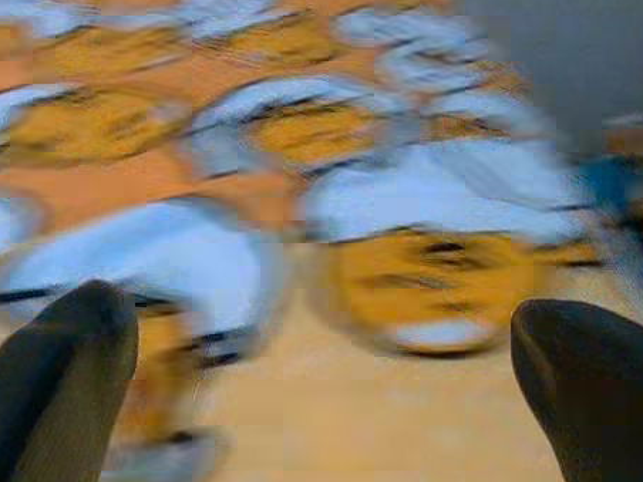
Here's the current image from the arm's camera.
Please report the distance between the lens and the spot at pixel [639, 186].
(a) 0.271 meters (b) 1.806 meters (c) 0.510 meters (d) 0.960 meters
(d) 0.960 meters

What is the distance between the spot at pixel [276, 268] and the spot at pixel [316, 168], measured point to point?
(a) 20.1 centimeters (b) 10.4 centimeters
(b) 10.4 centimeters

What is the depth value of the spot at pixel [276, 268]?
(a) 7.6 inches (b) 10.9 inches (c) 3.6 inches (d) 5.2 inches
(b) 10.9 inches

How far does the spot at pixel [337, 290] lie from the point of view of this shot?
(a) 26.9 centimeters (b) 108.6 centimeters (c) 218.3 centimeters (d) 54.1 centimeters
(a) 26.9 centimeters

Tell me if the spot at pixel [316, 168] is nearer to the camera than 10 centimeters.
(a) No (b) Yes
(a) No

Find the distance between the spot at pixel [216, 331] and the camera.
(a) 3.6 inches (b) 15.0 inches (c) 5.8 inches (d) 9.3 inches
(d) 9.3 inches

